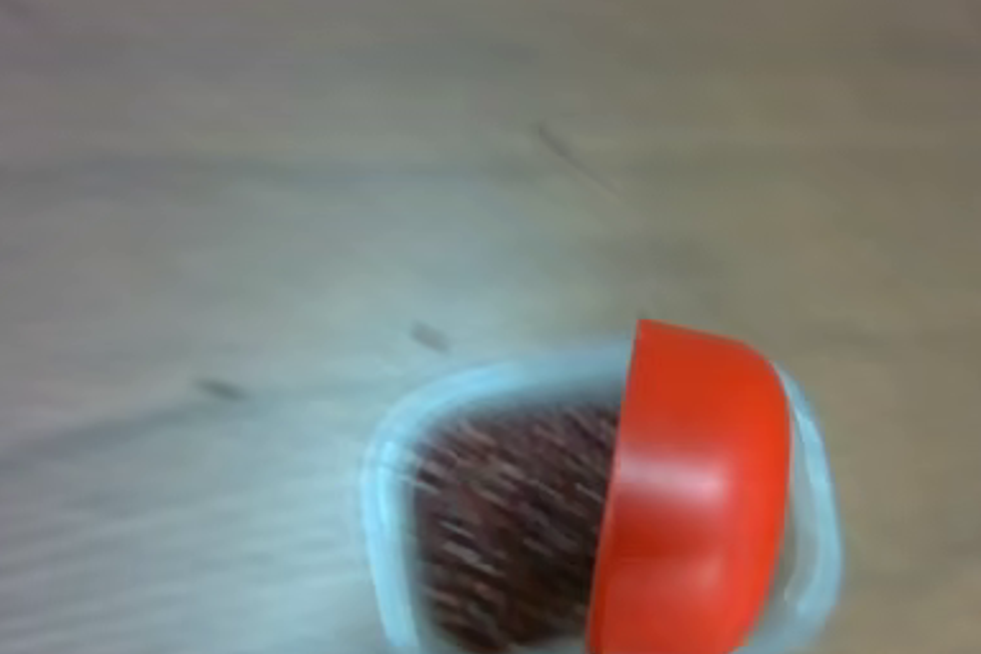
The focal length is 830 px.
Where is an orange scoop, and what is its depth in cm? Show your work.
Pixel: (703, 435)
Endpoints: (610, 492), (783, 521)
Span in the image = √((783 - 610)² + (521 - 492)²) = 175 px
Actual span ≈ 2.8 cm
Depth = focal length · actual span / span in the image = 830 · 2.8 / 175 = 13.3 cm
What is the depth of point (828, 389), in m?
0.380
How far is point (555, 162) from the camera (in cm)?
36.0
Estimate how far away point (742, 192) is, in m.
0.377
